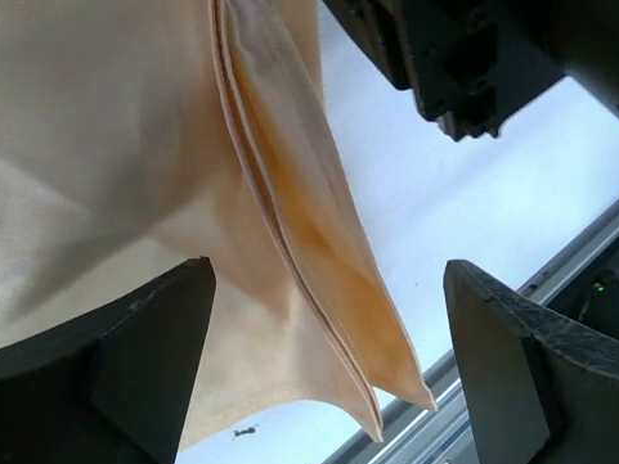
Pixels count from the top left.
How much left-right adjustment before the fingers are lined up with the cloth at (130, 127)?
[A] right 60 mm [B] left 60 mm
=> B
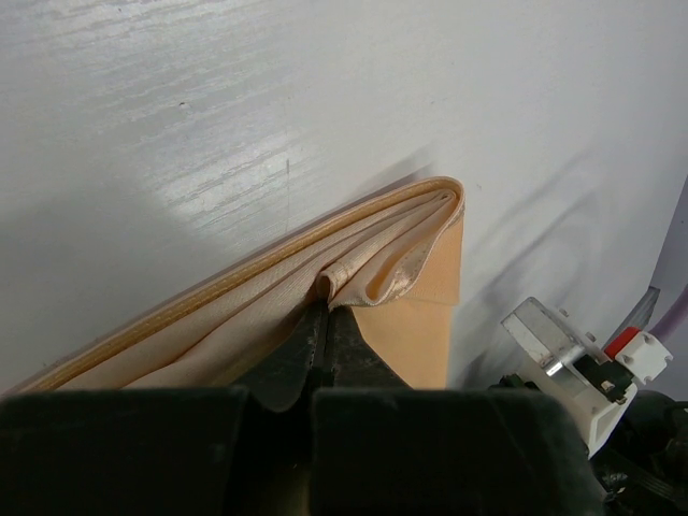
How much left-right adjustment before the fingers are lined up with the cloth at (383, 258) (mm)? A rough figure will do.
=> right 19 mm
